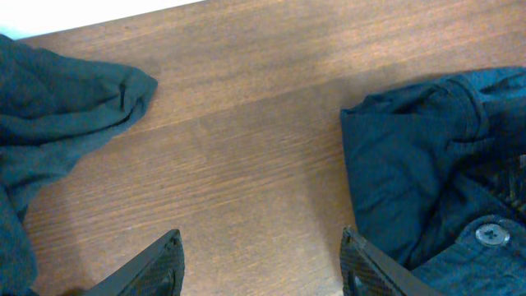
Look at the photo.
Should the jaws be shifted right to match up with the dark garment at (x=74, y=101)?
no
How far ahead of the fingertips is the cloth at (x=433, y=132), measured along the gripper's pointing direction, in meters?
0.142 m
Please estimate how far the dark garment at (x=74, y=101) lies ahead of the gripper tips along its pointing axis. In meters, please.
0.207 m
